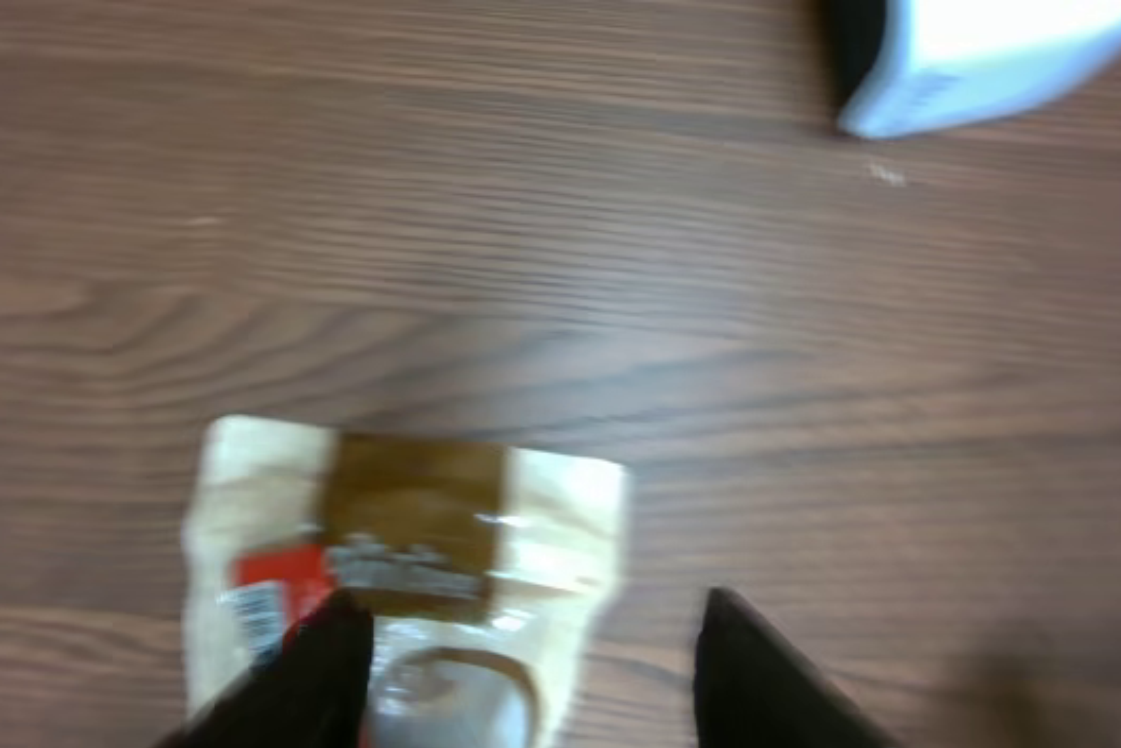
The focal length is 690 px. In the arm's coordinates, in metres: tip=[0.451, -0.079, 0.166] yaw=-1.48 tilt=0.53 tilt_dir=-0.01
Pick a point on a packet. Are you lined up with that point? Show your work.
Packet: pixel (466, 532)
Going straight down, the gripper lands at: (493, 510)
Gap right in the image: about -0.010 m
Gap up in the image: about -0.007 m
Image right, in the arm's axes = (cos(yaw), sin(yaw)) = (cos(-1.48), sin(-1.48)) = (0.091, -0.996)
Image up, in the arm's axes = (-sin(yaw), cos(yaw)) = (0.996, 0.091)
Move = gap right * image right + gap up * image up = -0.010 * (0.091, -0.996) + (-0.007) * (0.996, 0.091) = (-0.008, 0.009) m
Goal = tip + move = (0.451, -0.079) + (-0.008, 0.009) = (0.443, -0.070) m
Length of the move = sqrt((-0.008)^2 + 0.009^2) = 0.012 m
Lined up (within 0.02 m)? 0.012 < 0.02, so yes
